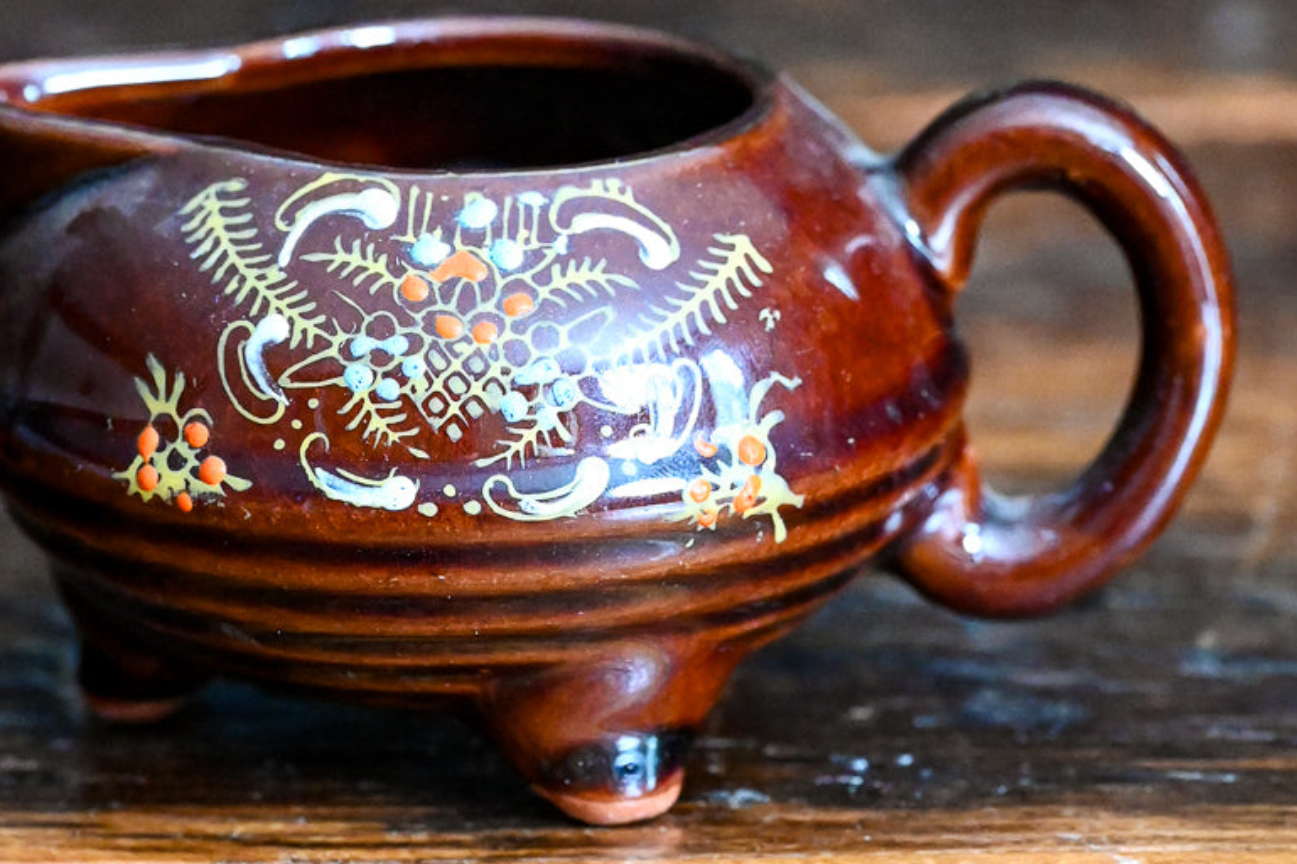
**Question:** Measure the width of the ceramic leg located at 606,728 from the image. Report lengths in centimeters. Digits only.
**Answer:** 2.0

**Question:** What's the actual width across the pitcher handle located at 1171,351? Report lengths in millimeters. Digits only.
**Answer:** 28

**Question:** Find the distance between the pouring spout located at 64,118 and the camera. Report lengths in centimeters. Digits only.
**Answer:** 35.4

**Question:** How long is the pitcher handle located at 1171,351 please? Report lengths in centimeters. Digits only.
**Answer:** 4.9

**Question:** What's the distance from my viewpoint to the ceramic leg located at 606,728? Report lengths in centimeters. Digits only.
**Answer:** 34.3

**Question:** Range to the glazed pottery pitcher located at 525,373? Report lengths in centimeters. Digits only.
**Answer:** 33.3

